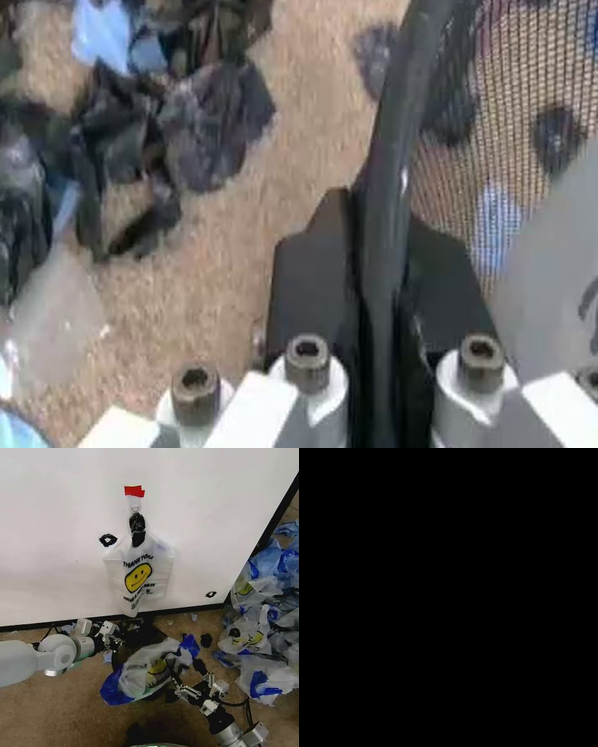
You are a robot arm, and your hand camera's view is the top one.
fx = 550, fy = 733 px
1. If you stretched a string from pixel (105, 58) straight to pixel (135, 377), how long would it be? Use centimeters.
Approximately 15.2 cm
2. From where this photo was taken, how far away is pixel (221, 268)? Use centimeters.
Approximately 35.8 cm
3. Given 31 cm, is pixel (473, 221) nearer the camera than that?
No
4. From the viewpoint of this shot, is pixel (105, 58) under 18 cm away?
No
